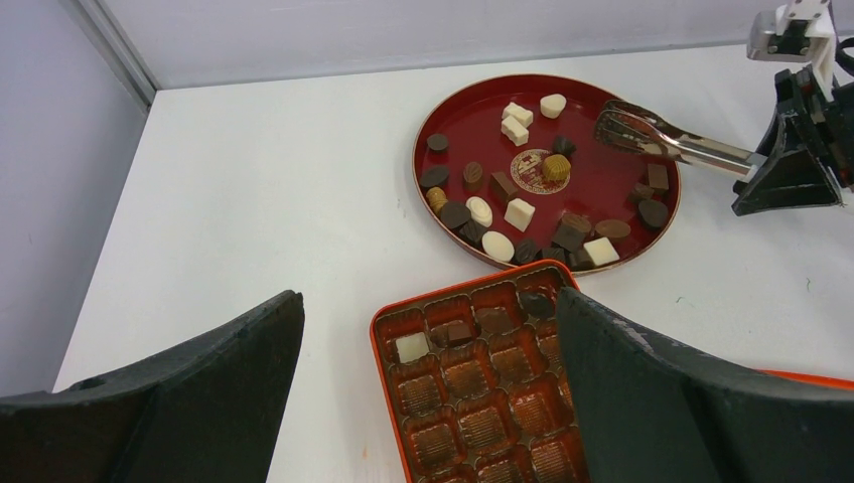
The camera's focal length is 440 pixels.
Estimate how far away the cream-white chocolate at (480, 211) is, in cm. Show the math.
Real size: about 3.8 cm
Opposite edges: (473, 197), (488, 226)
Size in pixels = sqrt((488 - 473)^2 + (226 - 197)^2) = 33 px
Distance from the camera = focal length * real size / size in pixels = 440 * 3.8 / 33 = 50.7 cm
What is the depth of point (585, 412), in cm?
12.0
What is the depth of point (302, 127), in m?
0.566
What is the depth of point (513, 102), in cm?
58.1
